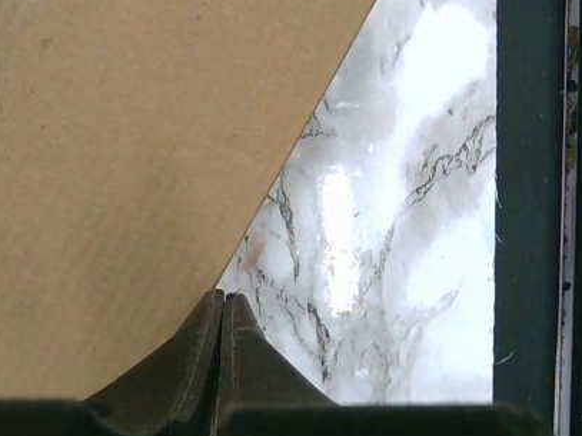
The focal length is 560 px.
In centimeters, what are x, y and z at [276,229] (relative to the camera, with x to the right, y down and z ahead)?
(-0.5, 0.4, 20.0)

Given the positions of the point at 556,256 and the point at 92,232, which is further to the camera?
the point at 556,256

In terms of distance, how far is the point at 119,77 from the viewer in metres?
0.14

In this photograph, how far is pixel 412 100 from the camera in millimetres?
204

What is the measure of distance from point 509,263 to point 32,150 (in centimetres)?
17.4

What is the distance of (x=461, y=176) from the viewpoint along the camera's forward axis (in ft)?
0.69

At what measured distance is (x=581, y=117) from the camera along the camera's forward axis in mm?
222

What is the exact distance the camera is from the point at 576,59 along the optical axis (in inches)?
8.62

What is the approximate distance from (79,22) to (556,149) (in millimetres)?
177

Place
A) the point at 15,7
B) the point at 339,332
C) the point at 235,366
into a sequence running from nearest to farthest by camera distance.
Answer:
the point at 235,366 < the point at 15,7 < the point at 339,332

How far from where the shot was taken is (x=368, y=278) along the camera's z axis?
208 mm

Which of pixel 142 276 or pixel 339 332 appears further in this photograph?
pixel 339 332

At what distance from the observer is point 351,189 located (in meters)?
0.20

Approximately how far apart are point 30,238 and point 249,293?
3.33 inches

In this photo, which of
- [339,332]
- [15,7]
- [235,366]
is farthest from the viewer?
[339,332]

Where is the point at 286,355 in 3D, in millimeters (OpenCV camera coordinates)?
(-2, 51, 206)

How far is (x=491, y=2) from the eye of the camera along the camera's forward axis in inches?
8.06

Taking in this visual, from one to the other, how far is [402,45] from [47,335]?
150mm

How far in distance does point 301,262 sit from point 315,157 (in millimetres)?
38

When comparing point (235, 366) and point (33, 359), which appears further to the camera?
point (33, 359)

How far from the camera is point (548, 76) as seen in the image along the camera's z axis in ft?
0.71

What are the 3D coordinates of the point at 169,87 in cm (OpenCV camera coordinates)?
(-3.0, -3.2, 13.9)
